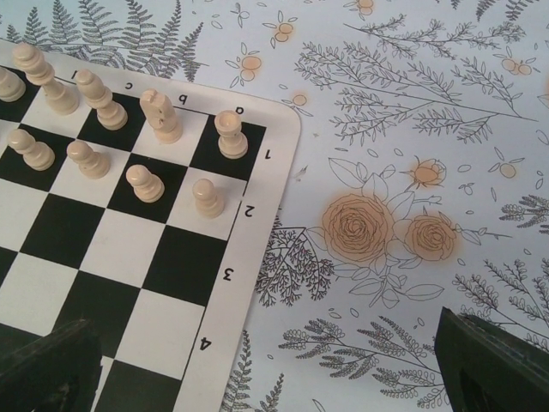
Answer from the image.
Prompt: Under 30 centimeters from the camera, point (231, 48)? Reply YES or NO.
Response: YES

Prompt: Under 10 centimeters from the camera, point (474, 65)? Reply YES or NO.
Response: NO

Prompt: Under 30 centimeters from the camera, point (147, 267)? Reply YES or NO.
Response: YES

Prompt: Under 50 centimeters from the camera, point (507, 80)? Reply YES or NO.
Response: YES

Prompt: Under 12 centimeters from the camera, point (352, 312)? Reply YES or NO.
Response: NO

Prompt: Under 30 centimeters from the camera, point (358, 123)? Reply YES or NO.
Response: YES

